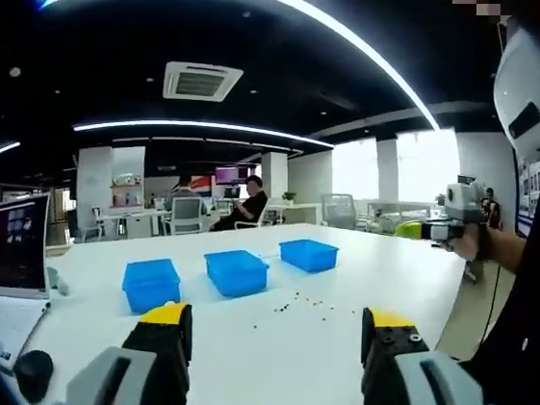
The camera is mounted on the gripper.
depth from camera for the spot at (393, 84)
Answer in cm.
I'd estimate 212.7 centimeters.
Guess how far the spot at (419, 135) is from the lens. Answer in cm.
About 309.0 centimeters.
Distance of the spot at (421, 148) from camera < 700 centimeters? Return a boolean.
True
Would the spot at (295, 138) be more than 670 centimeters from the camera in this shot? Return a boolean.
False
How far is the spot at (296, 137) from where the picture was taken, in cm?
The camera is 440.0 centimeters from the spot at (296, 137).
